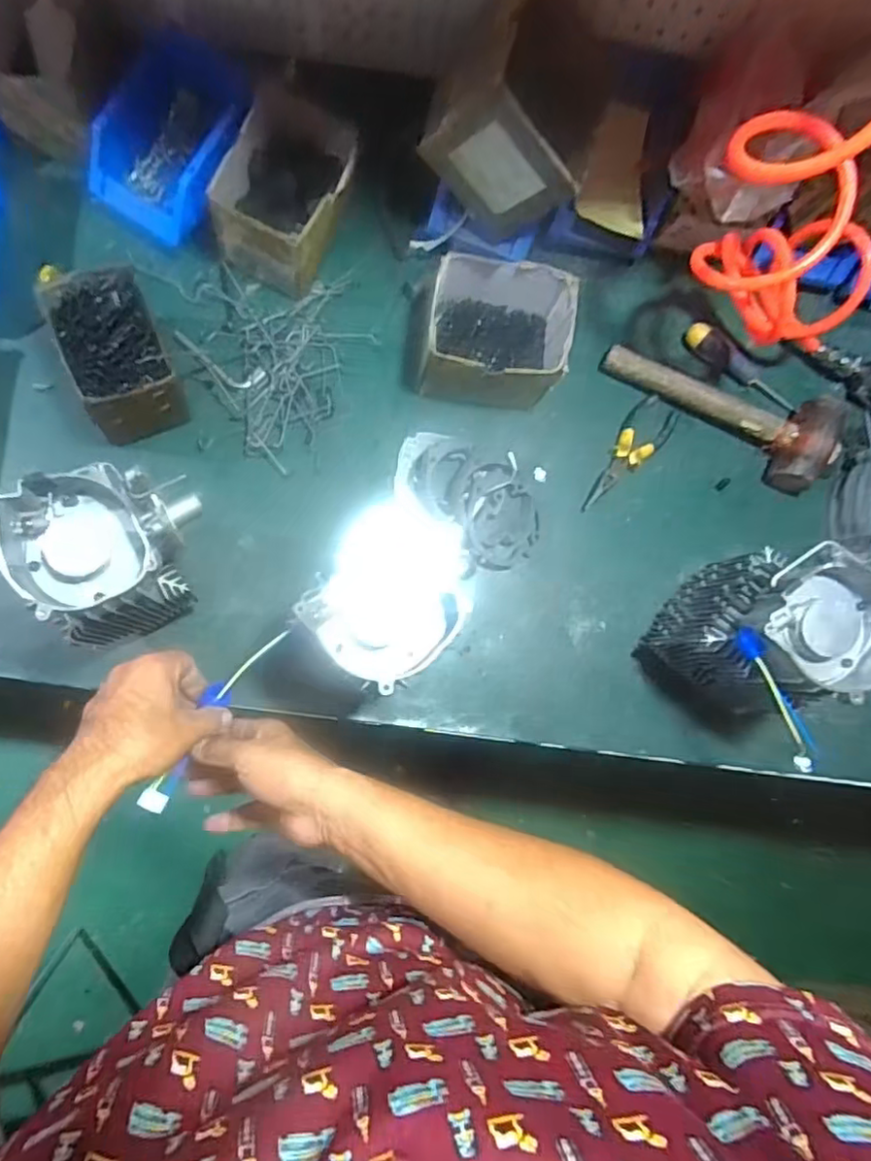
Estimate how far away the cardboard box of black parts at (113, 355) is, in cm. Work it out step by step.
Edges: (50, 267), (127, 445)
Physical size across the view ≈ 20.6 cm
Size in pixels = √((127 − 50)² + (445 − 267)²) = 194 px
Focal length ≈ 620 px
Depth = focal length × physical size / size in pixels = 620 × 20.6 / 194 = 65.8 cm
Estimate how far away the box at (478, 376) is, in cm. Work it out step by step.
Edges: (419, 323), (572, 345)
Physical size across the view ≈ 17.0 cm
Size in pixels = √((572 − 419)² + (345 − 323)²) = 155 px
Depth = focal length × physical size / size in pixels = 620 × 17.0 / 155 = 68.0 cm
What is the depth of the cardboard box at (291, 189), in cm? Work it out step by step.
Edges: (323, 108), (242, 272)
Physical size across the view ≈ 19.6 cm
Size in pixels = √((323 − 242)² + (272 − 108)²) = 183 px
Depth = focal length × physical size / size in pixels = 620 × 19.6 / 183 = 66.4 cm
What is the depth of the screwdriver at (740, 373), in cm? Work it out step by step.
Edges: (687, 327), (792, 414)
Physical size across the view ≈ 16.1 cm
Size in pixels = √((792 − 687)² + (414 − 327)²) = 136 px
Depth = focal length × physical size / size in pixels = 620 × 16.1 / 136 = 73.4 cm
